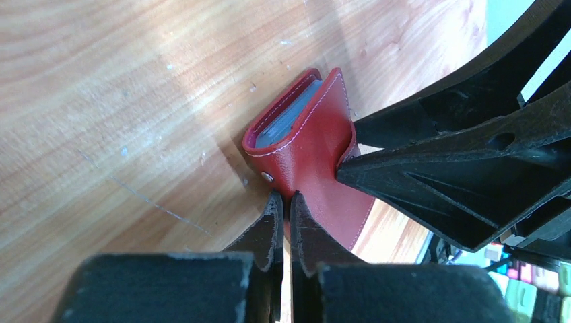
Operator: Which of pixel (69, 167) and pixel (186, 48) is at the front, depth-wise?
Robot: pixel (69, 167)
Operator: So which is further, pixel (46, 57) or pixel (347, 142)?
Robot: pixel (347, 142)
Operator: 8 cm: is pixel (116, 267) farther than that from the camera? Reply YES or NO.
Robot: NO
Operator: Of pixel (371, 34) and pixel (109, 85), which sits deeper in the scene?
Robot: pixel (371, 34)
Operator: how far apart pixel (46, 57) and pixel (371, 34)
Robot: about 19.6 cm
